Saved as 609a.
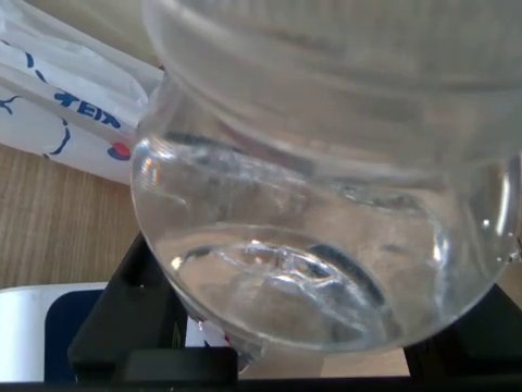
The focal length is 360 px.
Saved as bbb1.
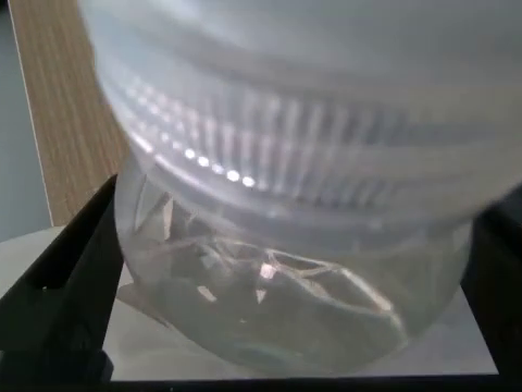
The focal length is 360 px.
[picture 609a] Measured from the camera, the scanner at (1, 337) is 124 mm away.
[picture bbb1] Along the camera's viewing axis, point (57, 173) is 185 mm out.
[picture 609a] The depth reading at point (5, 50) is 143 mm.
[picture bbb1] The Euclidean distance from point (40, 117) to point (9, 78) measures 1016 mm.
